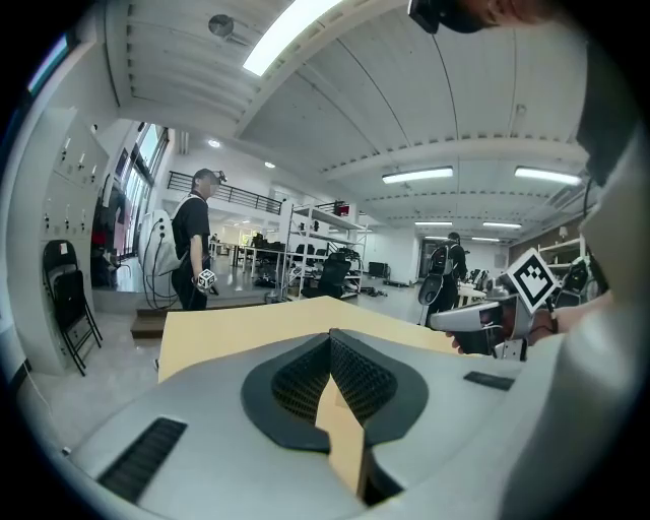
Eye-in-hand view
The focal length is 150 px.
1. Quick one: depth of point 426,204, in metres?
3.794 metres
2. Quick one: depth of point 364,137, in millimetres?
1871 millimetres
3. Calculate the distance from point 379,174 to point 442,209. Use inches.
104.2 inches
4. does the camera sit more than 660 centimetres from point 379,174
nope
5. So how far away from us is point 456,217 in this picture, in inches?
163.2 inches
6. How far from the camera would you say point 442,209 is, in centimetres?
387.3 centimetres
